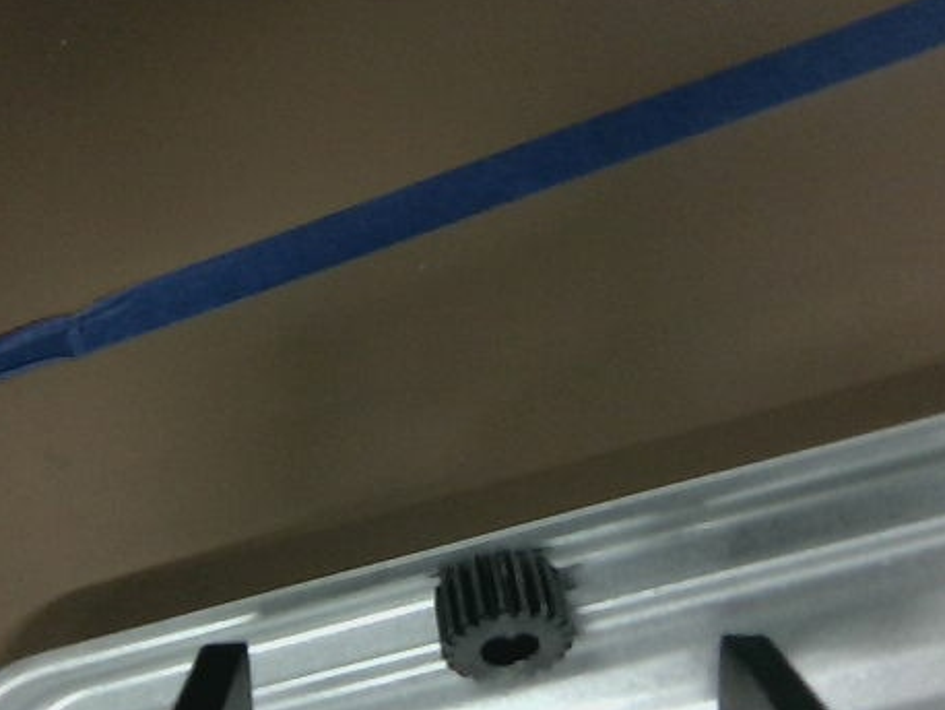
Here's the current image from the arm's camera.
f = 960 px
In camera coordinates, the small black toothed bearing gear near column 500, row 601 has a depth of 0.15 metres.
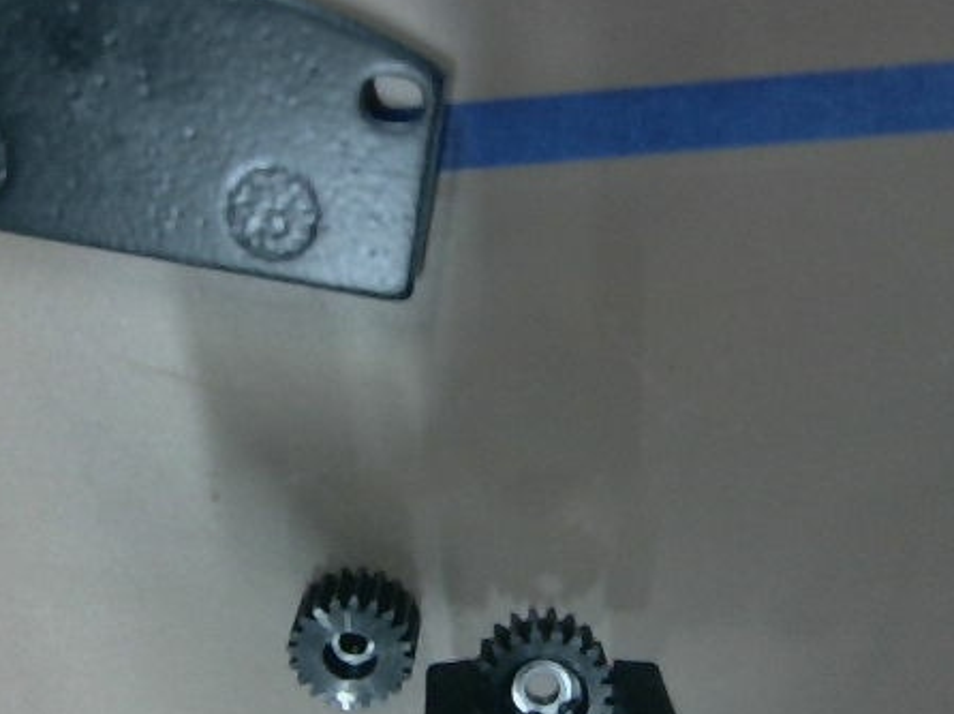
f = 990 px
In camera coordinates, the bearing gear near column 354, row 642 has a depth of 0.17 metres.
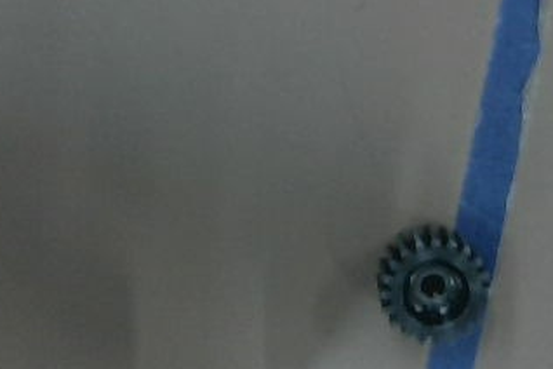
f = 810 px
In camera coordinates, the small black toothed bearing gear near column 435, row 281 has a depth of 0.17 metres.
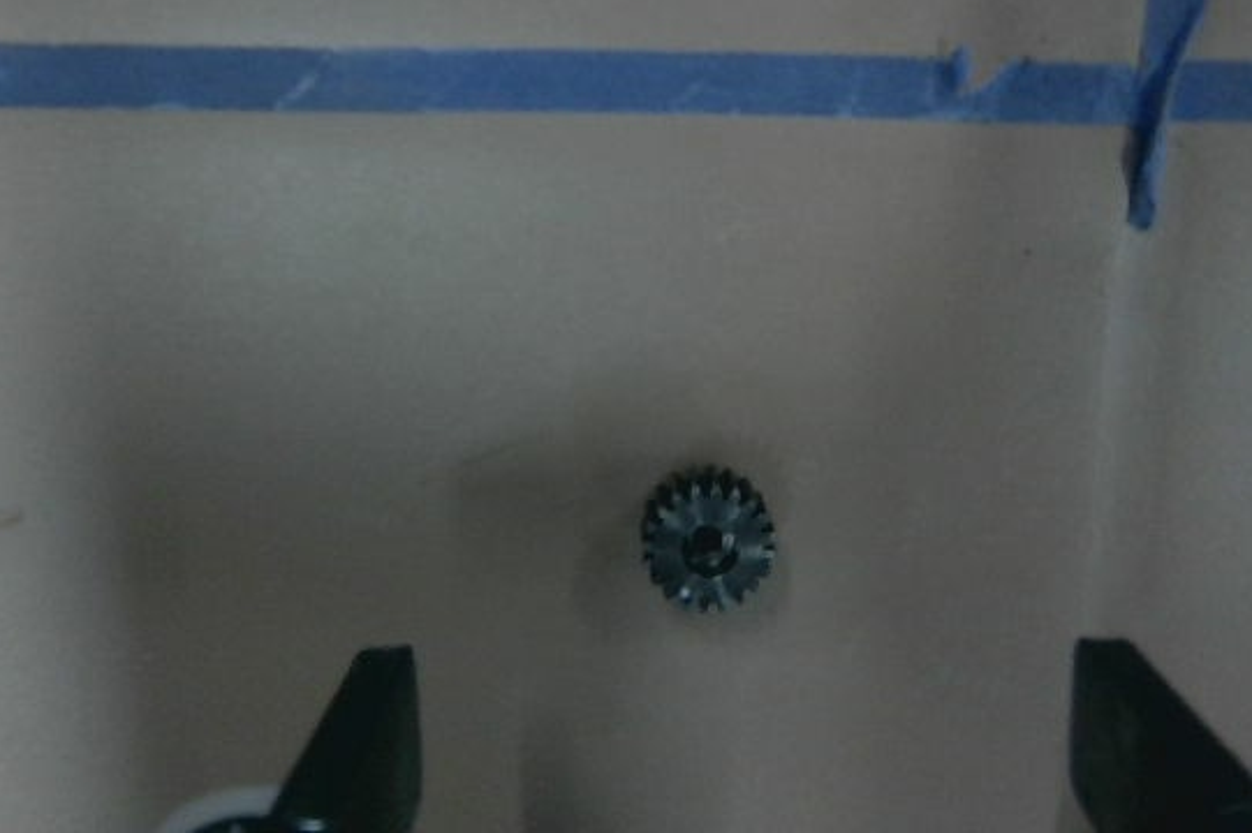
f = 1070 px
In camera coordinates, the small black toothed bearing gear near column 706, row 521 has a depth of 0.18 metres.
